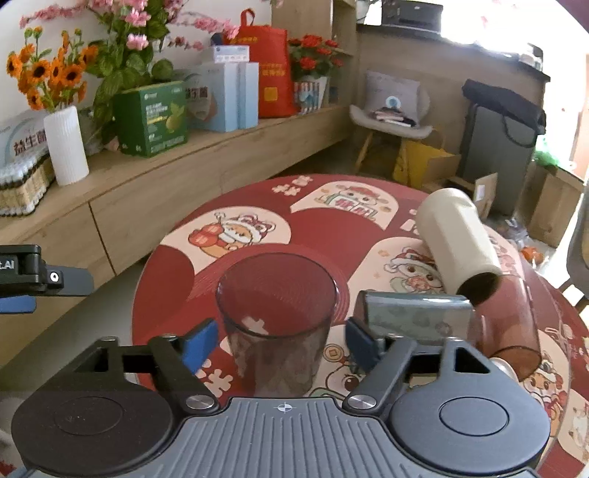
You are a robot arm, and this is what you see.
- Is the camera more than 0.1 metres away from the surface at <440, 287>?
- yes
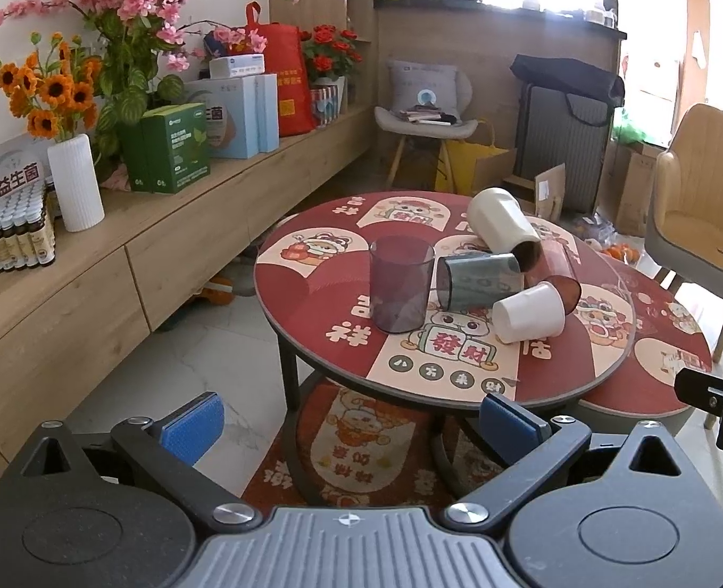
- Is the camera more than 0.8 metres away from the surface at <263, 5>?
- yes
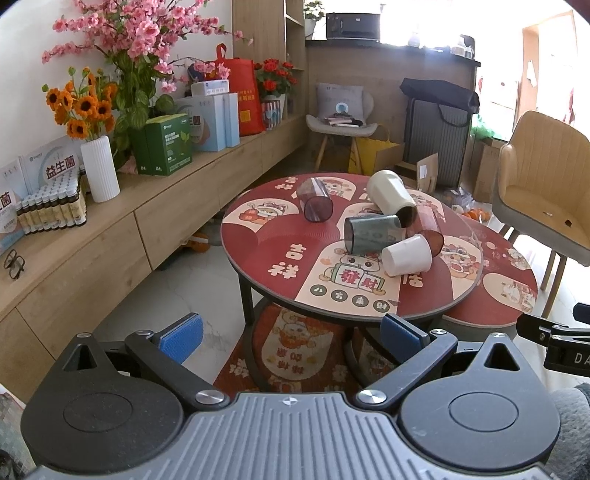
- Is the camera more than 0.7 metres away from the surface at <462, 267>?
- no
